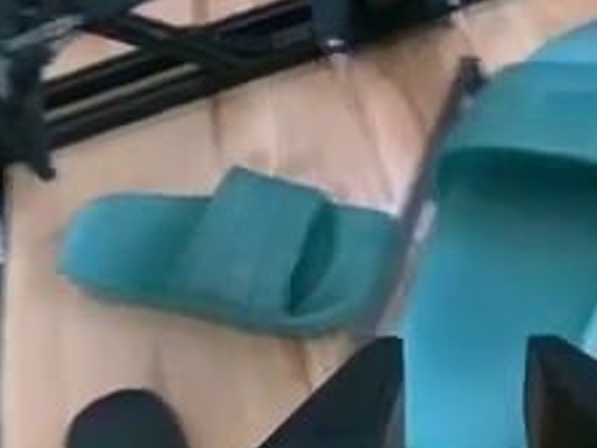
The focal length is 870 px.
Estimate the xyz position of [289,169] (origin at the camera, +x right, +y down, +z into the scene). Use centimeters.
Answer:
(-0.5, -4.4, 70.2)

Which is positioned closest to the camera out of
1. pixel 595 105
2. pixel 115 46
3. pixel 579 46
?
pixel 595 105

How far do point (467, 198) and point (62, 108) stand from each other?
53.0 cm

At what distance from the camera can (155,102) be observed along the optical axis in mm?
790

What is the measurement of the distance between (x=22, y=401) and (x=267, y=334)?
18.6 cm

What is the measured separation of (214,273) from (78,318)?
143mm

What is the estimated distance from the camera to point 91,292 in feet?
2.22

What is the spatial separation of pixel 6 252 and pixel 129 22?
215mm

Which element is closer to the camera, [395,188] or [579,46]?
[579,46]

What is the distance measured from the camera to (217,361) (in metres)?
0.61

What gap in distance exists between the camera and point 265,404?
57.7 cm

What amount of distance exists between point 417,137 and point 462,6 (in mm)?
150

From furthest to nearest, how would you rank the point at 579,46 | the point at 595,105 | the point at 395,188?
1. the point at 395,188
2. the point at 579,46
3. the point at 595,105

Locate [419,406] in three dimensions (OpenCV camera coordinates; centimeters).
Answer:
(4.9, 7.2, 33.9)

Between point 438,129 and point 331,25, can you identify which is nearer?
point 438,129

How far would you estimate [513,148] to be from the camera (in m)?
0.36

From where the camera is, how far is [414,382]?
13.66 inches

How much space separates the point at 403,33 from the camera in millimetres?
758

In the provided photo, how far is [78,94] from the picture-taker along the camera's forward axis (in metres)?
0.82

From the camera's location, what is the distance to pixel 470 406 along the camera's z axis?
333 millimetres

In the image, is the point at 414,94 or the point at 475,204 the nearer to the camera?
the point at 475,204

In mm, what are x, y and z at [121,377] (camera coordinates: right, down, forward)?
(-123, 108, 629)

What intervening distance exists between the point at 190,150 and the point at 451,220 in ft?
1.31
